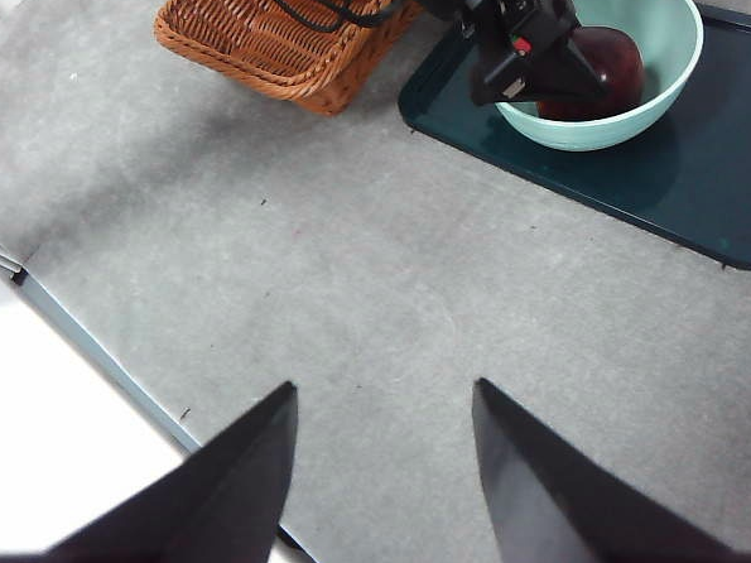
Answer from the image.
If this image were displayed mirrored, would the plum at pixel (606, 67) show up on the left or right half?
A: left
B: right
A
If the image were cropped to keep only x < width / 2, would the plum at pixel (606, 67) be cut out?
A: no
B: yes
B
